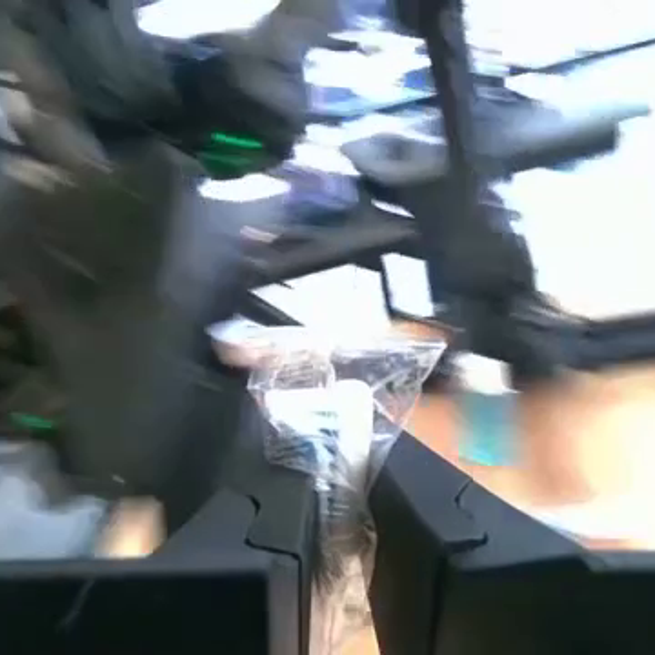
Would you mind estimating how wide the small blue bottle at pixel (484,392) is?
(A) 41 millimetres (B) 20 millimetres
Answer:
A
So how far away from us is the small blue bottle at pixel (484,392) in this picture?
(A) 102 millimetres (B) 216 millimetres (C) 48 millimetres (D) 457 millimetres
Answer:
D
